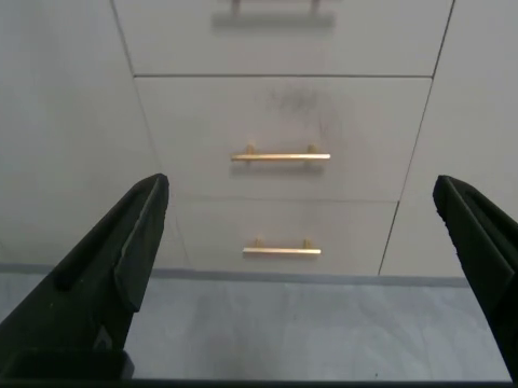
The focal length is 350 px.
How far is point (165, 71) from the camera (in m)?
0.477
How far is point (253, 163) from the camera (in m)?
0.586
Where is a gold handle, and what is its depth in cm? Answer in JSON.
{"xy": [249, 156], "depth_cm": 55.9}
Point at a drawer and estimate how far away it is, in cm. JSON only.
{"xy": [362, 37], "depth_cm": 44.2}
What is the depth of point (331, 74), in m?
0.478
